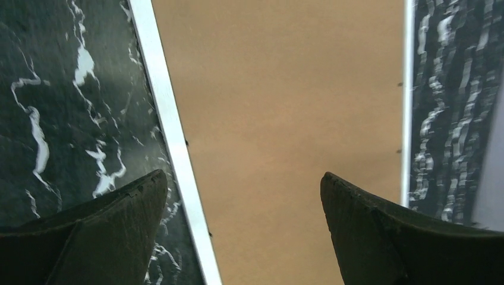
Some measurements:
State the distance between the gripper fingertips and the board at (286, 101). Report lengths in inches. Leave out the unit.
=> 5.7
